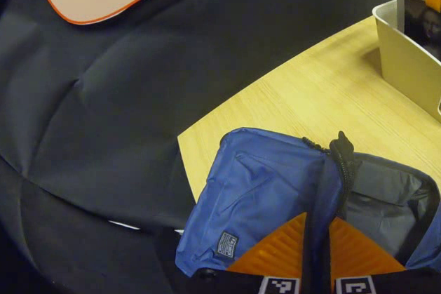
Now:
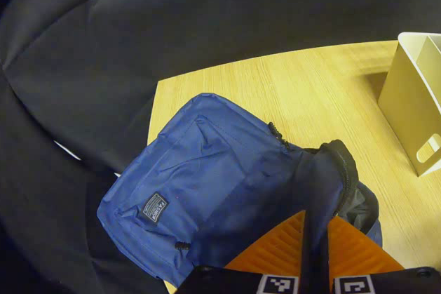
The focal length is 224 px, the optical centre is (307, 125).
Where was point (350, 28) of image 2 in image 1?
[325, 21]
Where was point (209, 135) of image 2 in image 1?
[253, 166]
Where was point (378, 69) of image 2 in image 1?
[370, 47]
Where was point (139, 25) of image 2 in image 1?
[135, 92]
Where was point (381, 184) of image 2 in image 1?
[418, 150]
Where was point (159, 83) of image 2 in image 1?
[179, 138]
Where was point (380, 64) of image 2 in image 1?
[370, 42]
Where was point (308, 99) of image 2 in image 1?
[320, 99]
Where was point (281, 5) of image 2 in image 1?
[253, 25]
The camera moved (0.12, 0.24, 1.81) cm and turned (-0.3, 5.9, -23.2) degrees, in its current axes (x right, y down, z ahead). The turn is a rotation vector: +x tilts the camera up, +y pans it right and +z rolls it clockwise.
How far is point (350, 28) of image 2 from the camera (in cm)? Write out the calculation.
Same point in image 1: (325, 21)
Lens distortion: too large to triangulate
Estimated depth ~ 53.2 cm
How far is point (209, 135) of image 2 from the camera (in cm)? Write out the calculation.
Same point in image 1: (253, 166)
Lens distortion: too large to triangulate
Estimated depth ~ 29.6 cm
